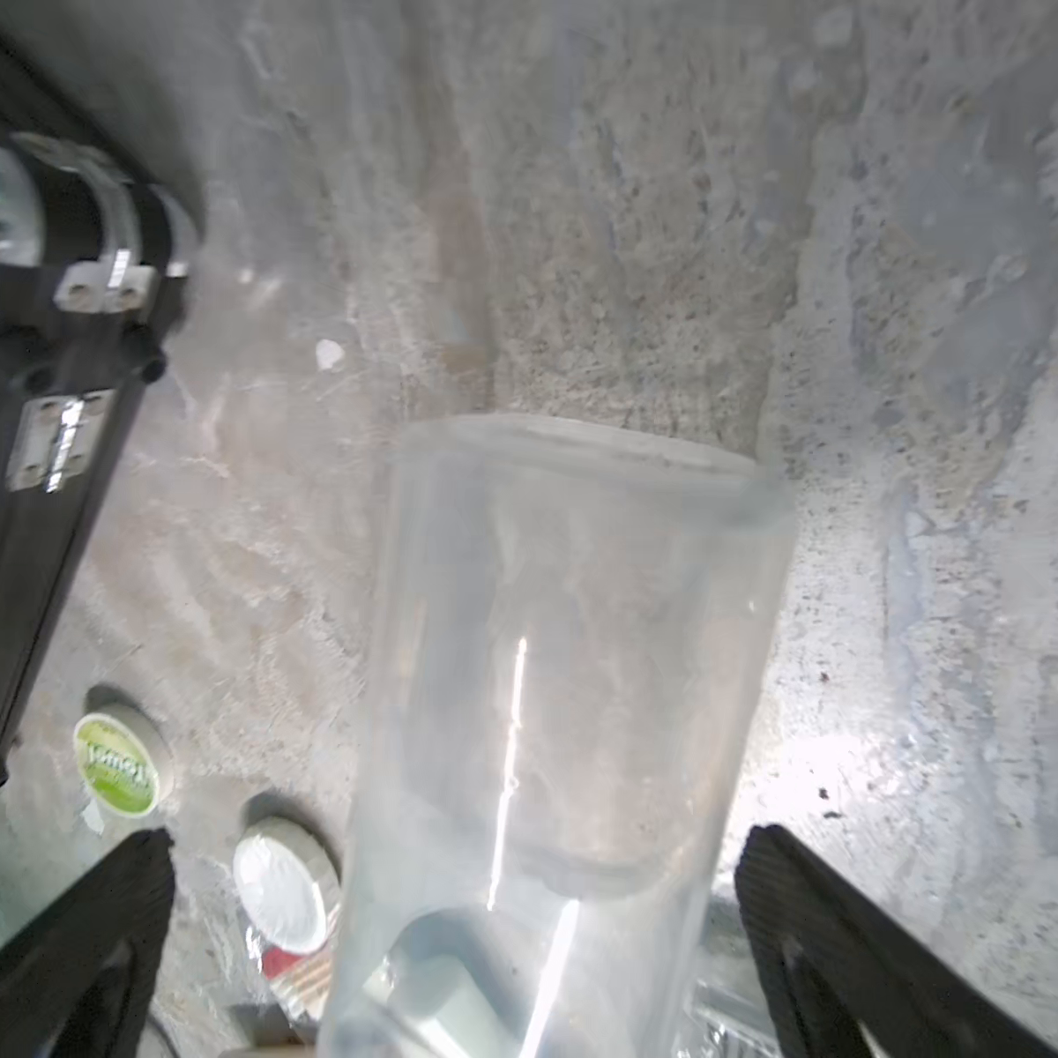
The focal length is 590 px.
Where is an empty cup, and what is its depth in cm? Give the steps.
Pixel: (562, 688)
Edge pixels: (367, 728), (738, 775)
Size in pixels = sqrt((738 - 367)^2 + (775 - 728)^2) = 374 px
Physical size: about 10.8 cm
Depth = focal length * physical size / size in pixels = 590 * 10.8 / 374 = 17.0 cm
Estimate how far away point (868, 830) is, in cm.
14.3
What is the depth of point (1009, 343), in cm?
11.1
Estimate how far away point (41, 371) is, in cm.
14.4
